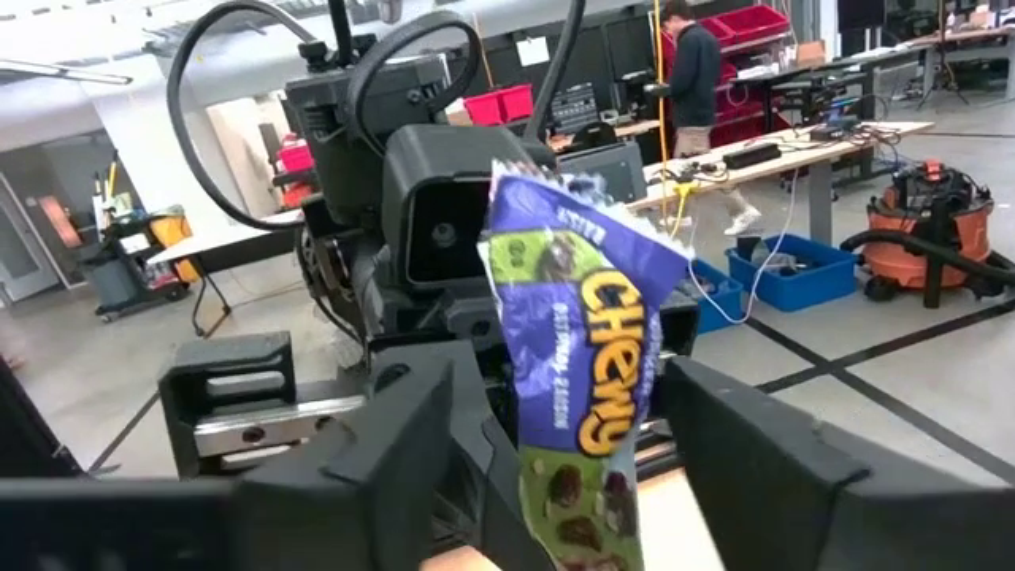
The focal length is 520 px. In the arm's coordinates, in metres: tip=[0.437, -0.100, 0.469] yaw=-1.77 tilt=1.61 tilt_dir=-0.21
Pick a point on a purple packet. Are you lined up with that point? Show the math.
Purple packet: pixel (587, 272)
Where the gripper would land, going straight down: (559, 375)
Error right in the image ≈ 0.010 m
Error up in the image ≈ -0.008 m (as if seen from straight overhead; perspective puts the point's pixel above the landing spot)
Image right, in the arm's axes = (cos(yaw), sin(yaw)) = (cos(-1.77), sin(-1.77)) = (-0.198, -0.980)
Image up, in the arm's axes = (-sin(yaw), cos(yaw)) = (0.980, -0.198)
Move = error right * image right + error up * image up = 0.010 * (-0.198, -0.980) + (-0.008) * (0.980, -0.198) = (-0.010, -0.008) m
Goal = tip + move = (0.437, -0.100) + (-0.010, -0.008) = (0.427, -0.108) m
Distance to move = sqrt((-0.010)^2 + (-0.008)^2) = 0.013 m
Lined up (within 0.02 m)? 0.013 < 0.02, so yes
